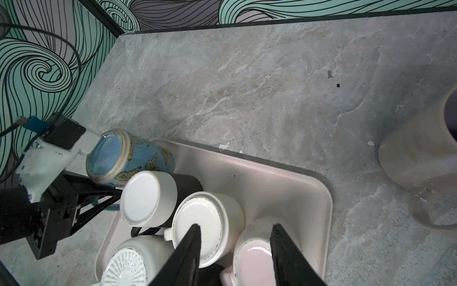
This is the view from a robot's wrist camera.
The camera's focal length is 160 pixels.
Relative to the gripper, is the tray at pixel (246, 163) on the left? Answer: nope
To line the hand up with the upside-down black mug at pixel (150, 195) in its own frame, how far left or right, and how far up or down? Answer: left 11.0 centimeters, down 7.0 centimeters
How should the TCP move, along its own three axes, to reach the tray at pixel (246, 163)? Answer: right 2.5 centimeters, down 7.8 centimeters, forward 18.0 centimeters
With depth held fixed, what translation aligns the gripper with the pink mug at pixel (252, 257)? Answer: right 1.8 centimeters, down 7.7 centimeters
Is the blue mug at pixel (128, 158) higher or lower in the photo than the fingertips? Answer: higher
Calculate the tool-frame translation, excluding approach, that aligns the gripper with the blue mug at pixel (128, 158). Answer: left 15.7 centimeters, down 4.4 centimeters
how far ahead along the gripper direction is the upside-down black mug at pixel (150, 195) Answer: 10.0 centimeters
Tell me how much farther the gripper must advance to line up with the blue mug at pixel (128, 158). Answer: 14.4 centimeters
